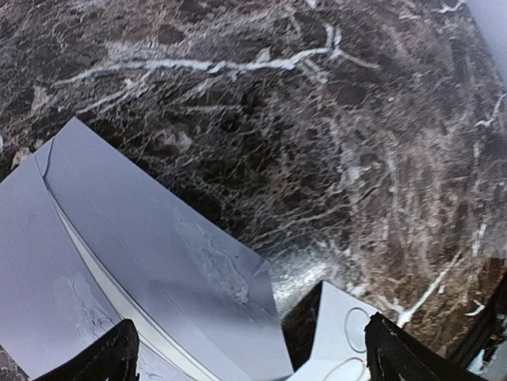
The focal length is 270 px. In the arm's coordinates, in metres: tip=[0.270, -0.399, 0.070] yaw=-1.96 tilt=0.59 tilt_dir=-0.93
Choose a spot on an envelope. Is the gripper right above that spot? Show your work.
Envelope: pixel (103, 248)
Spot straight below the gripper: (222, 298)
Error right in the image ≈ -0.062 m
Error up in the image ≈ 0.028 m
Image right, in the arm's axes = (cos(yaw), sin(yaw)) = (cos(-1.96), sin(-1.96)) = (-0.379, -0.925)
Image up, in the arm's axes = (-sin(yaw), cos(yaw)) = (0.925, -0.379)
Move = error right × image right + error up × image up = -0.062 × (-0.379, -0.925) + 0.028 × (0.925, -0.379) = (0.049, 0.047) m
New position = tip + move = (0.270, -0.399) + (0.049, 0.047) = (0.319, -0.352) m
Length of the move = √(0.049² + 0.047²) = 0.068 m
Lined up (within 0.02 m)? 0.068 ≥ 0.02, so no
